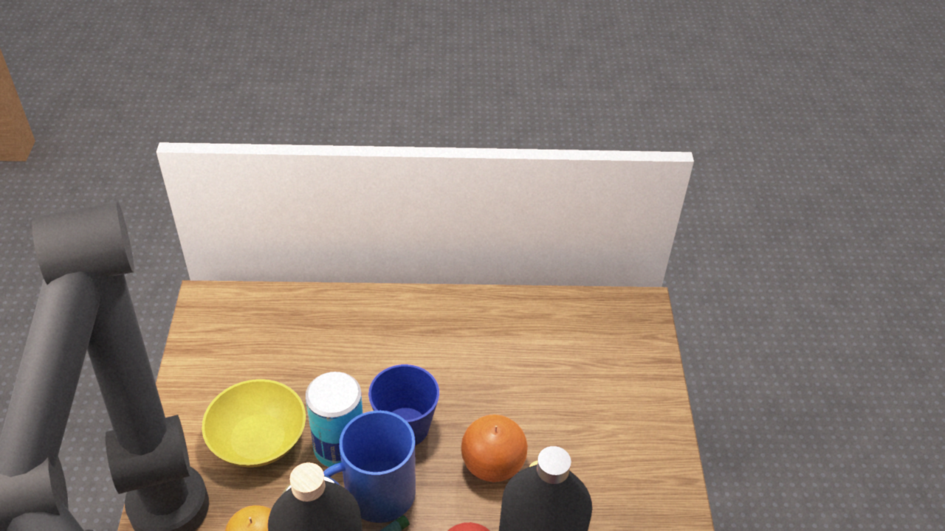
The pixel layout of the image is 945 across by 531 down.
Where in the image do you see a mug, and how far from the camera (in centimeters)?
(378, 453), 123.6 centimeters

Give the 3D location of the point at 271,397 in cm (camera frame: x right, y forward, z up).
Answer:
(-26.3, 129.2, -17.3)

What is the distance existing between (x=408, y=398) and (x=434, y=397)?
0.059 meters

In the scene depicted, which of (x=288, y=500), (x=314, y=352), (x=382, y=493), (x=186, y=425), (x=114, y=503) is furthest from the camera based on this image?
(x=114, y=503)

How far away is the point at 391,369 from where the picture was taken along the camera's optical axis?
1.259 m

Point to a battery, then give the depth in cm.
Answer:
[397,524], 118.0 cm

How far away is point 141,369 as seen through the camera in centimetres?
102.9

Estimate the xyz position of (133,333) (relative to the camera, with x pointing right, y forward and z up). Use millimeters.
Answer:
(-346, 1009, -70)

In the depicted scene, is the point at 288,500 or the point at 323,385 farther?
the point at 323,385

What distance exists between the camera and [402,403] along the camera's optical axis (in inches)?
51.20

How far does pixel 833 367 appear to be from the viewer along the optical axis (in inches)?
99.95

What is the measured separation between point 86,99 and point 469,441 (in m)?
2.461

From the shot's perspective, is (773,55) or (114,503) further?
(773,55)

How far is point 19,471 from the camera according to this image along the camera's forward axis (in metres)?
0.932

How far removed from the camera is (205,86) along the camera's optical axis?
3.258 metres

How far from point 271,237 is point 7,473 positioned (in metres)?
0.608

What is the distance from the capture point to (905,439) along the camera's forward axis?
2.396 m

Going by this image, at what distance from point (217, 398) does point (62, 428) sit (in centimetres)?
31.6

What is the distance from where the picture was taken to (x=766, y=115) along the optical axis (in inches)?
127.79
